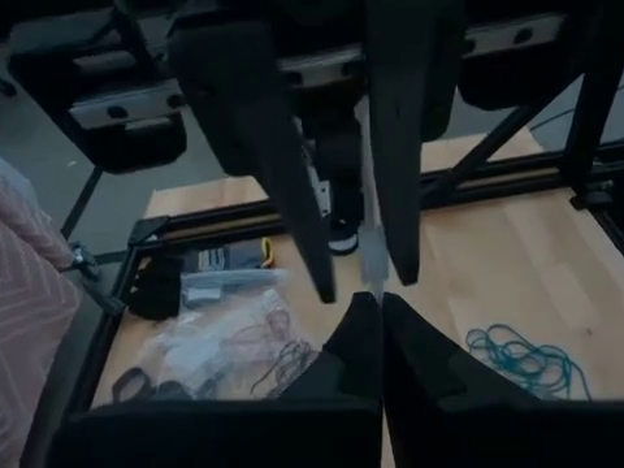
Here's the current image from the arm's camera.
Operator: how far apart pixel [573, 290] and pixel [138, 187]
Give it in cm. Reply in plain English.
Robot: The 3D distance between pixel [573, 290] and pixel [138, 187] comes to 222.9 cm.
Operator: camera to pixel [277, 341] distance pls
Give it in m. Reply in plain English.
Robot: In this image, the depth of pixel [277, 341] is roughly 0.545 m.
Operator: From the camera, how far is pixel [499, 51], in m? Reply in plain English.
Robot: The estimated depth of pixel [499, 51] from the camera is 0.144 m.
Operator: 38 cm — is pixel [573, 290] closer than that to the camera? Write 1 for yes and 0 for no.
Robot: 0
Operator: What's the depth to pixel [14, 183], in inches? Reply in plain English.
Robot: Pixel [14, 183] appears at a camera distance of 53.9 in.
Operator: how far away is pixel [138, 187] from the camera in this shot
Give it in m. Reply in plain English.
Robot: Pixel [138, 187] is at a depth of 2.326 m.
